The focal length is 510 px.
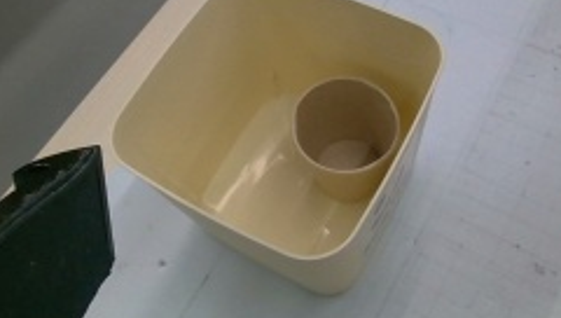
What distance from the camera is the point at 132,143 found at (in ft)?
1.015

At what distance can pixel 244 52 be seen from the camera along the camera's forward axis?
386mm

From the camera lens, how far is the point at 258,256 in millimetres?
323

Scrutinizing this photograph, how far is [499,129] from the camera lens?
0.409m

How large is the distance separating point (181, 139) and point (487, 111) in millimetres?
251

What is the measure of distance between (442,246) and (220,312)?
0.172 metres

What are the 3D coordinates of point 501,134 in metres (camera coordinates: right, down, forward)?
(0.181, -0.020, 0.407)

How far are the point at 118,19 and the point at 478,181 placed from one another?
1.239 meters

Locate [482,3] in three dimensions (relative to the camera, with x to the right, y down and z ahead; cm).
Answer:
(19.1, -14.6, 46.4)

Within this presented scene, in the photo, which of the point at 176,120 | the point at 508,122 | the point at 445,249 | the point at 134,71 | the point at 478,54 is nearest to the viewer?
the point at 176,120

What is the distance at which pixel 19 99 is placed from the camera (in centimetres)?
133.8

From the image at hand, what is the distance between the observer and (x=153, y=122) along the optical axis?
12.84 inches

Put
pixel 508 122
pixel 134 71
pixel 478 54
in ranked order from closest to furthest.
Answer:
pixel 508 122
pixel 478 54
pixel 134 71

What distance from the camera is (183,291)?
0.394 m

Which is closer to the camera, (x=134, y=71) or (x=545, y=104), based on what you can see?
(x=545, y=104)

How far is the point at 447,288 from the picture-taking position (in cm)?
36.4

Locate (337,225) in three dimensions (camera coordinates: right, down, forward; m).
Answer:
(0.045, 0.051, 0.393)

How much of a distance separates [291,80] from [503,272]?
22.4 cm

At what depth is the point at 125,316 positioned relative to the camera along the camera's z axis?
15.47 inches

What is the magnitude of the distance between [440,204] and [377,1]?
21.3 centimetres

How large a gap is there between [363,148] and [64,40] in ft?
4.028

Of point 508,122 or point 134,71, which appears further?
point 134,71
